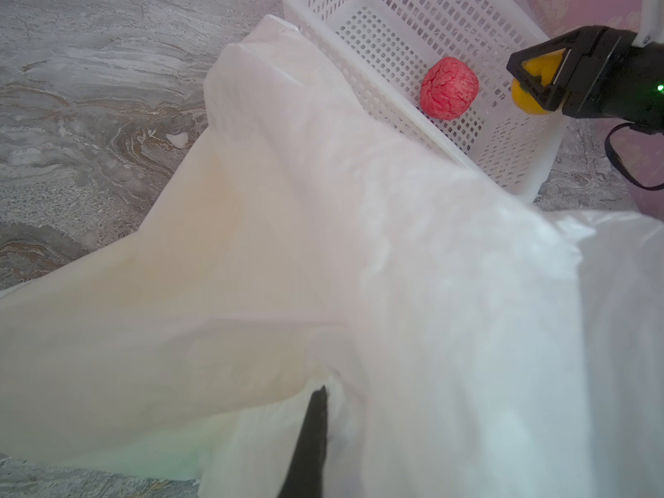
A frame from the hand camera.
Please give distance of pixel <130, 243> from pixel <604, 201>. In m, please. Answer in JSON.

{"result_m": 0.73}

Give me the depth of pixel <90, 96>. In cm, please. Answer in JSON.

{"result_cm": 28}

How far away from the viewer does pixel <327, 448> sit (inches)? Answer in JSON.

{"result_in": 3}

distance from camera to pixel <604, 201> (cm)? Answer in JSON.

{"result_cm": 51}

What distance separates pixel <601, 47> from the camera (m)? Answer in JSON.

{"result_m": 0.24}

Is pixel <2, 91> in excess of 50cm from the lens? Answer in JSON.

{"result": false}

